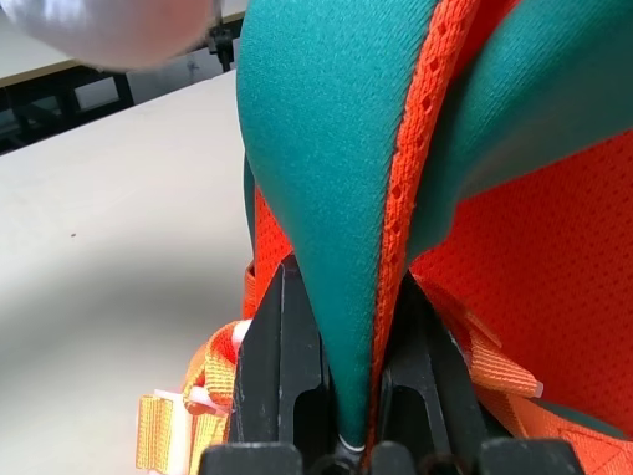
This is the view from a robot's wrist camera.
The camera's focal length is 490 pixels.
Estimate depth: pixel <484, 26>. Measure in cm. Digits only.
6.6
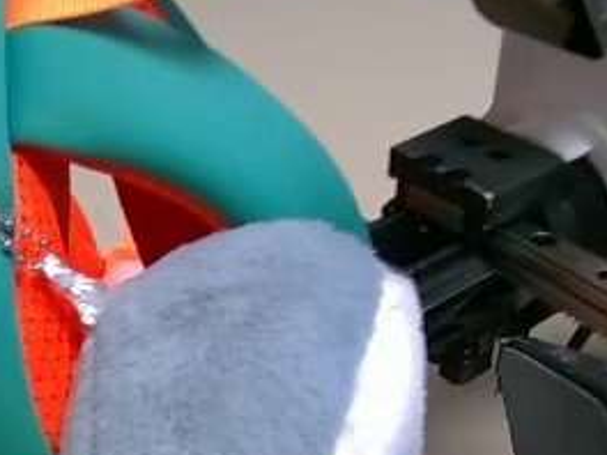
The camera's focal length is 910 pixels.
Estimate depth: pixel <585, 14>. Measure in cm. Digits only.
23.6
